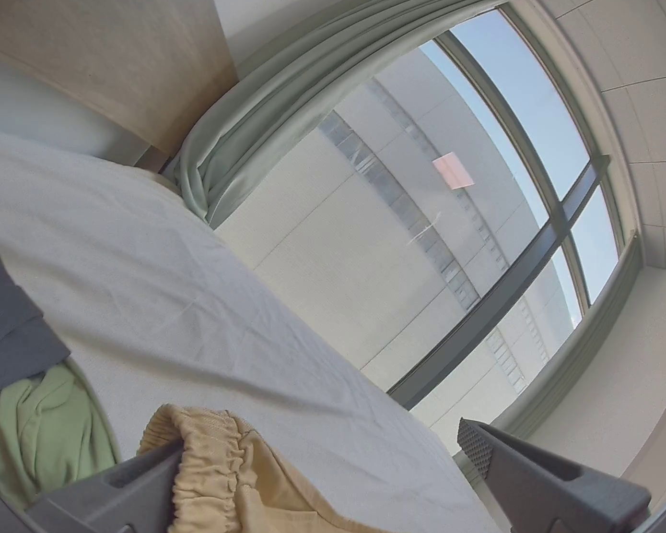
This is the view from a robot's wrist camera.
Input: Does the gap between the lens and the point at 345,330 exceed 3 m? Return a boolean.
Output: false
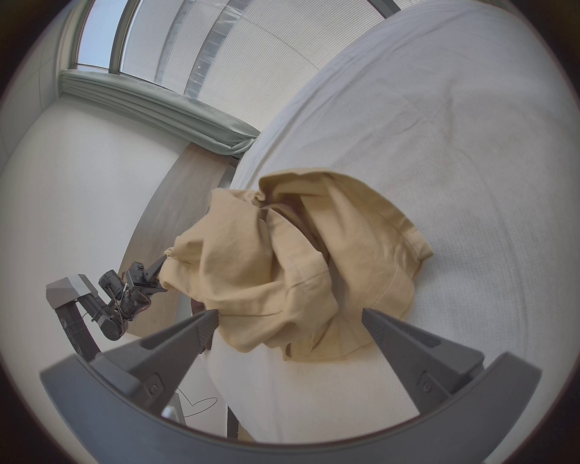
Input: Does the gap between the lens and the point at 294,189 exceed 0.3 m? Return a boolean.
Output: false
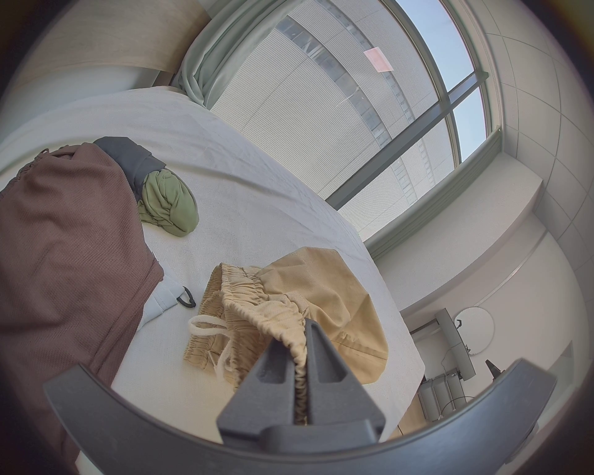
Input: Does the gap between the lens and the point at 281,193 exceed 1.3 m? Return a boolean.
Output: false
